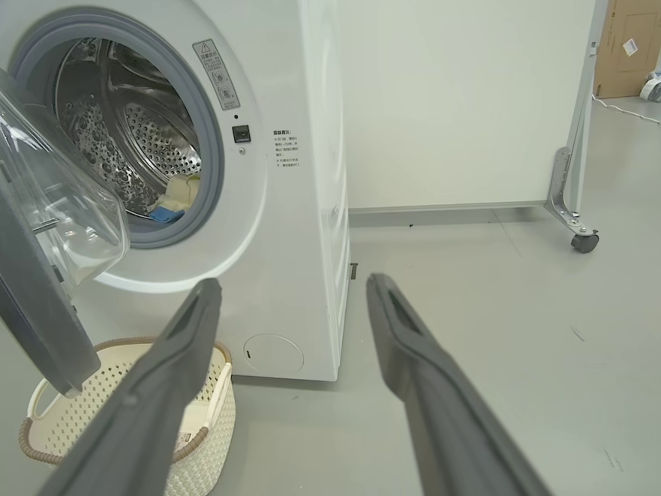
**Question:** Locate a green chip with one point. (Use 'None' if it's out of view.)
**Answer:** None

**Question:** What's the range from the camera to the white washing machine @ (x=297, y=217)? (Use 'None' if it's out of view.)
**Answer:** about 499 mm

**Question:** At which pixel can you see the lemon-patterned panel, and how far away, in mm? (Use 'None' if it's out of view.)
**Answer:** None

